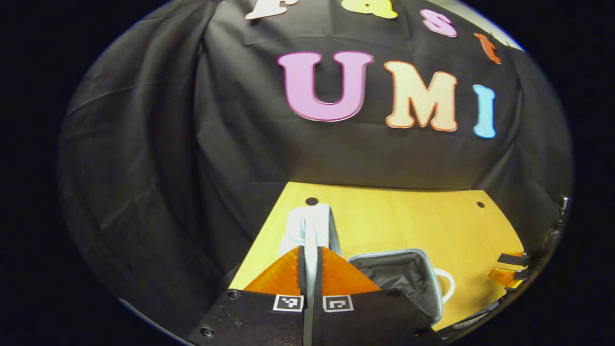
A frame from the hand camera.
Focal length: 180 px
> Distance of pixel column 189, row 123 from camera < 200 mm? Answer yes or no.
no
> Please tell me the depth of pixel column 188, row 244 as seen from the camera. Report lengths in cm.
55.7 cm
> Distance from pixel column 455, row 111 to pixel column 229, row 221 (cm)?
129.2 cm
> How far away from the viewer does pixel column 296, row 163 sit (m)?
0.758 m
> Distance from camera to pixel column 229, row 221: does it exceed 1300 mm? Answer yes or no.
no
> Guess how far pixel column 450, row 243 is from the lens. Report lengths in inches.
15.8 in
